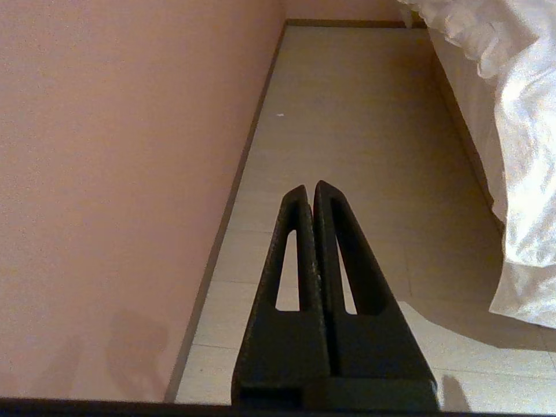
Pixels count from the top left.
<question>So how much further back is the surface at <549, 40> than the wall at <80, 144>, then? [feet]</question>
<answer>Approx. 0.7 feet</answer>
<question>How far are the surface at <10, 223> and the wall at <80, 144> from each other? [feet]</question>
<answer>Approx. 0.4 feet</answer>
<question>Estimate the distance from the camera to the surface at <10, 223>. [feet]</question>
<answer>Approx. 1.2 feet</answer>
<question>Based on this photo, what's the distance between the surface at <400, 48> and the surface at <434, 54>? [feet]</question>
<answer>Approx. 0.6 feet</answer>
